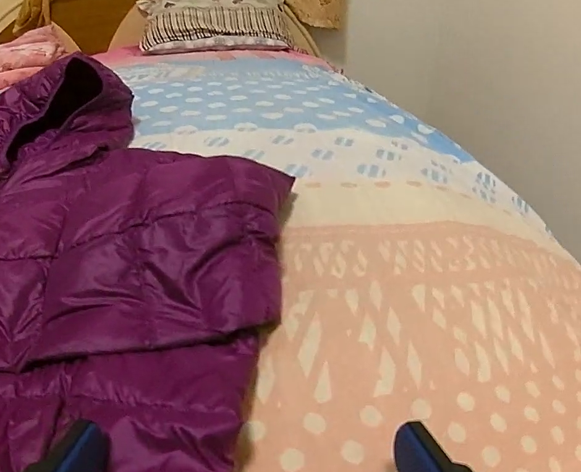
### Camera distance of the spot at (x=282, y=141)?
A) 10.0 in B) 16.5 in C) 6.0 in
B) 16.5 in

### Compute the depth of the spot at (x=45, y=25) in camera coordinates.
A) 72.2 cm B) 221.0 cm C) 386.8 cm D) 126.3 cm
D) 126.3 cm

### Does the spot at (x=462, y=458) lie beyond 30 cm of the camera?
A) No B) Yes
A) No

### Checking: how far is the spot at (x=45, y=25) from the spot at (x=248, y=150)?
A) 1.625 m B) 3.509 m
A) 1.625 m

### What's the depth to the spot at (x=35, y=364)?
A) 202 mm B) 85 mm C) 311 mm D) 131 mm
D) 131 mm

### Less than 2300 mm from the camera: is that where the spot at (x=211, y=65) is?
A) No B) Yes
B) Yes

